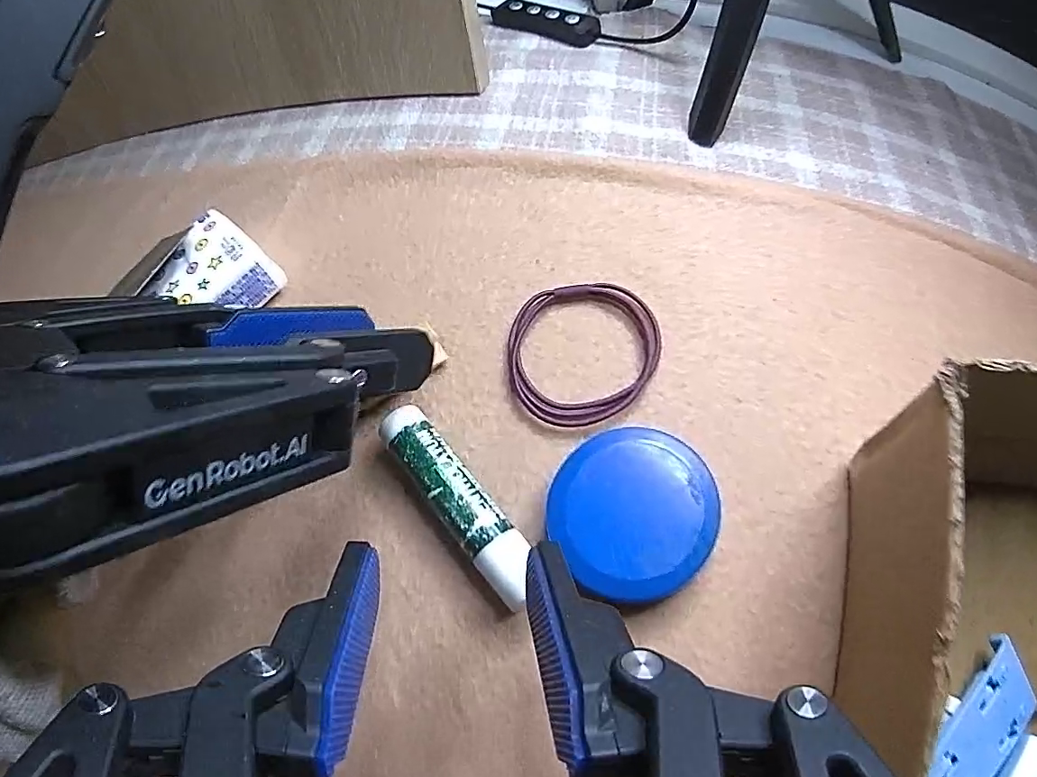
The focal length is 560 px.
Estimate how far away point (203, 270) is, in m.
0.20
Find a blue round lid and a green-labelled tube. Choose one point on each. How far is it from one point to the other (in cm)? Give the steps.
Blue round lid: at (631, 510), depth ~ 14.4 cm
Green-labelled tube: at (452, 498), depth ~ 15.7 cm
Gap in the image plane ~ 4.9 cm
Depth gap = 15.7 - 14.4 = 1.3 cm
Distance = sqrt(gap in the image plane**2 + depth gap**2) = sqrt(4.9**2 + 1.3**2) = 5.1 cm
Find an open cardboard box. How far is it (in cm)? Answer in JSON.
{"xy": [898, 536], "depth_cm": 9.9}
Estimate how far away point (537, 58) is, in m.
0.25
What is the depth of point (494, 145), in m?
0.23
